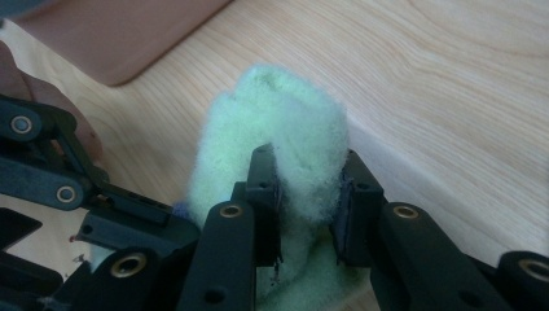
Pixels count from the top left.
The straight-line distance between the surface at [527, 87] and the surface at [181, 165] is 19 centimeters.
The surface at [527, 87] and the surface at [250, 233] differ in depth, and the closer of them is the surface at [250, 233].
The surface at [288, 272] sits 8 centimeters from the camera.
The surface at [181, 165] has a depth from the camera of 17 centimeters.
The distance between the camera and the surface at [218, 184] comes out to 9 centimeters.
